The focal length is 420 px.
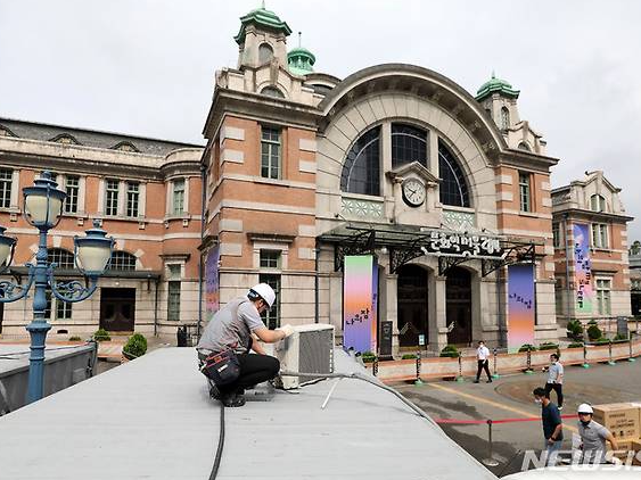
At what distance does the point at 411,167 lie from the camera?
21689 mm

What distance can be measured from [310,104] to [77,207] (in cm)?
1626

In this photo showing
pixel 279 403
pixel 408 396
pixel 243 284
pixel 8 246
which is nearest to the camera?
pixel 279 403

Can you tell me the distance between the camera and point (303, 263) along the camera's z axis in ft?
60.3

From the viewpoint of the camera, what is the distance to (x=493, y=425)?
10836 millimetres

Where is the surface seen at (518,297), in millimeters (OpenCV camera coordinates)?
(10589, 3083, 22790)

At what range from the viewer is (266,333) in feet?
14.2

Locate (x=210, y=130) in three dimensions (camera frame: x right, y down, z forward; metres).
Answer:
(-5.53, -5.49, 20.65)

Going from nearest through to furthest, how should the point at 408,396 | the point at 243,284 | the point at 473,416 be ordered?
the point at 473,416 → the point at 408,396 → the point at 243,284

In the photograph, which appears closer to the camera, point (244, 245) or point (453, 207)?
point (244, 245)

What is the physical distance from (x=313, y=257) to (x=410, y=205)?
633 cm

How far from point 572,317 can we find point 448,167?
19.3 meters

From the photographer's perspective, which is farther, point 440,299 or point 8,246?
point 440,299

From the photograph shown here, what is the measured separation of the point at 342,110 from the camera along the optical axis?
20779 millimetres

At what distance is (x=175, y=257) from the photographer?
25124mm

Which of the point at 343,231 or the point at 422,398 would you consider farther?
the point at 343,231

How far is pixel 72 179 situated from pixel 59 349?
19.1 metres

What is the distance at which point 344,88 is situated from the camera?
20.2 metres

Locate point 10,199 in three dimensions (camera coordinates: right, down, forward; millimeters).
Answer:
(-18374, -2397, 23979)

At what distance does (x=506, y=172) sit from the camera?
24369 millimetres

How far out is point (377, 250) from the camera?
1996cm

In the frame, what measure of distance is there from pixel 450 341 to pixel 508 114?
50.4 ft

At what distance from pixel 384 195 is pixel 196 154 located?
1253cm
